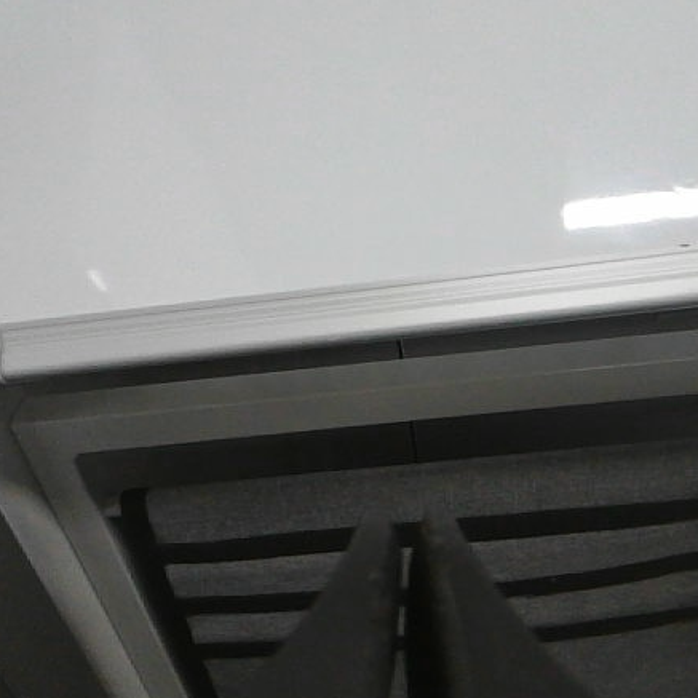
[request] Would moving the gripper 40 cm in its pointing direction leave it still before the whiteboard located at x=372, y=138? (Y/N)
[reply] N.
